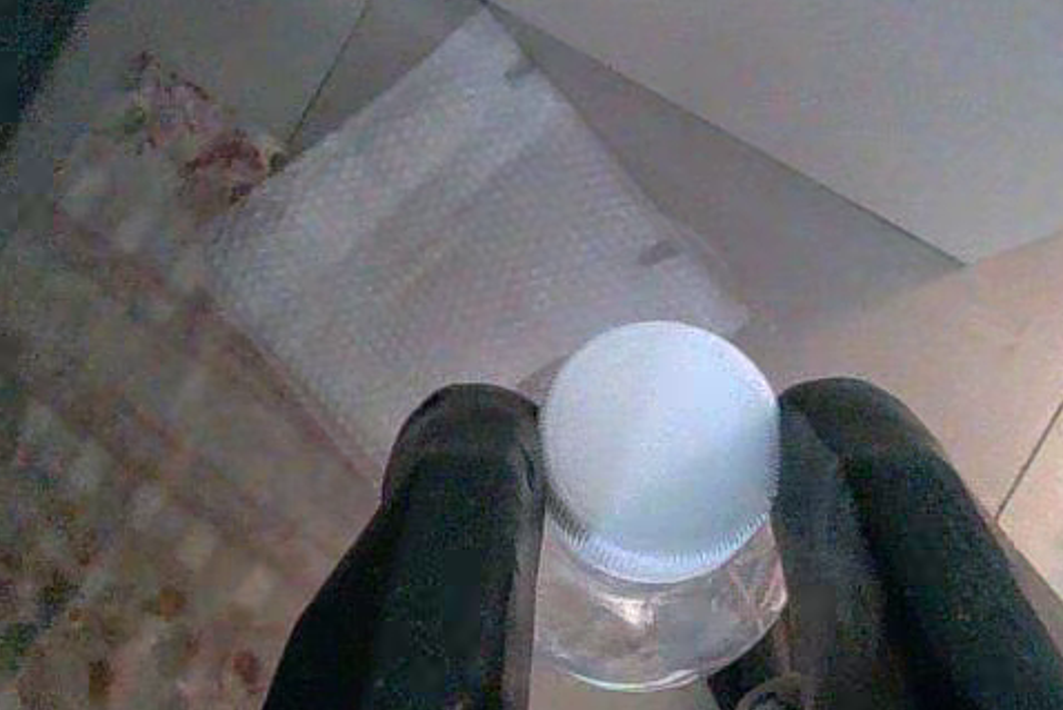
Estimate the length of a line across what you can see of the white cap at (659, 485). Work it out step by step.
Physical size ≈ 2.8 cm
Edges: (659, 323), (659, 582)
Size in pixels = 582 - 323 = 259 px
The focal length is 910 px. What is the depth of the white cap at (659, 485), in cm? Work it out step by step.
Depth = focal length · physical size / size in pixels = 910 · 2.8 / 259 = 9.8 cm
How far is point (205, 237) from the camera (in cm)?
67.2
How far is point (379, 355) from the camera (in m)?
0.657
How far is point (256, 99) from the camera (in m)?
0.670
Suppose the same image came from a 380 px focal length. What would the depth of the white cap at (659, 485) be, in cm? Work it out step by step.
Depth = focal length · physical size / size in pixels = 380 · 2.8 / 259 = 4.1 cm
